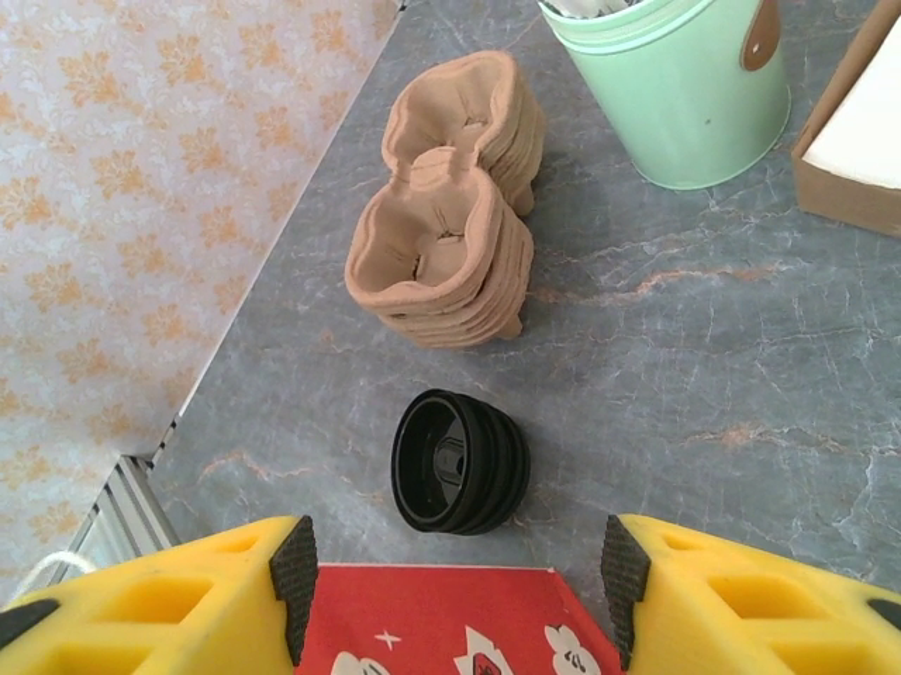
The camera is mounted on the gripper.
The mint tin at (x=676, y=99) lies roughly 291mm from the fingertips.
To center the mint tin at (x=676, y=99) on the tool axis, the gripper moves 121mm to the right and 57mm up.
